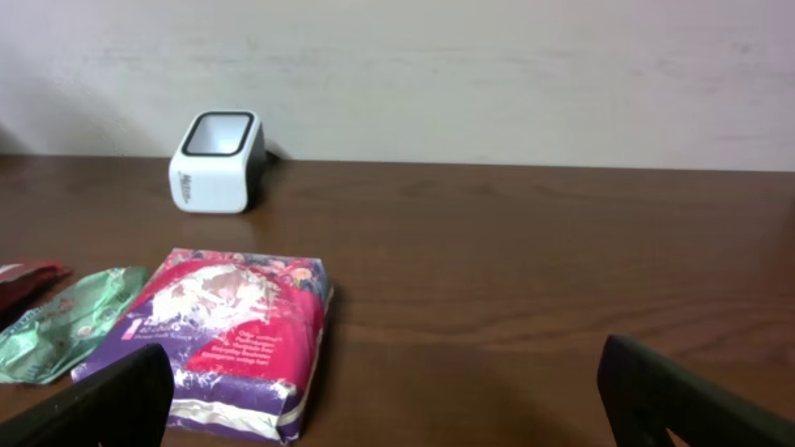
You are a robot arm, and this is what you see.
gap fingertips the mint-green packet (mm) = 297
